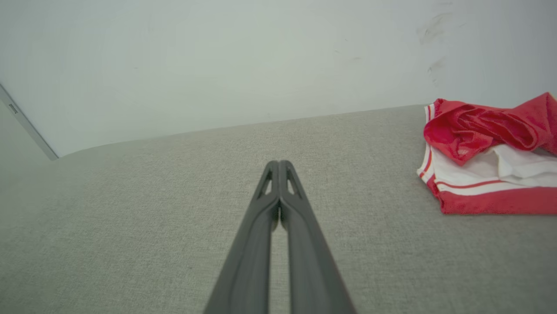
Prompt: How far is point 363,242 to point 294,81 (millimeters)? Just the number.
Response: 516

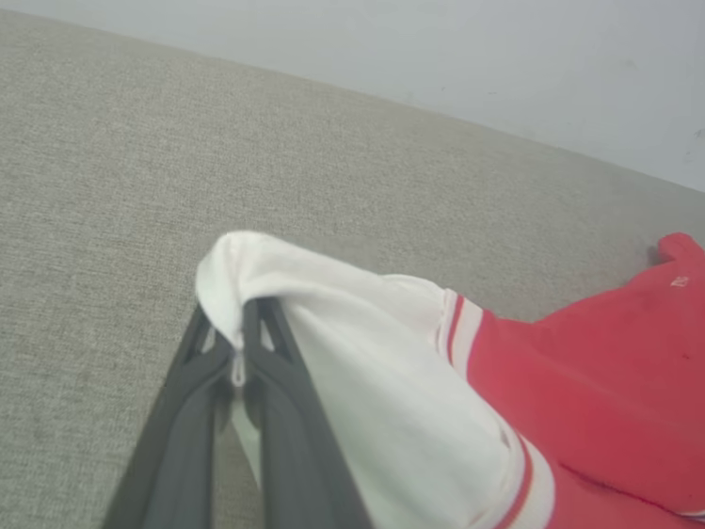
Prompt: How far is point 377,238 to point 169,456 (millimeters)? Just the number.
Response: 222

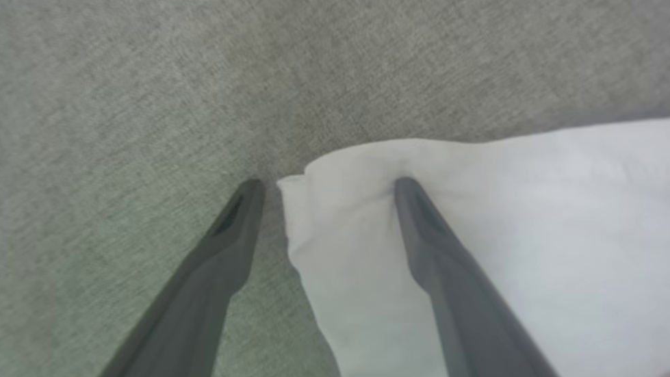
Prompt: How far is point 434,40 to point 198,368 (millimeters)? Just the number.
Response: 105

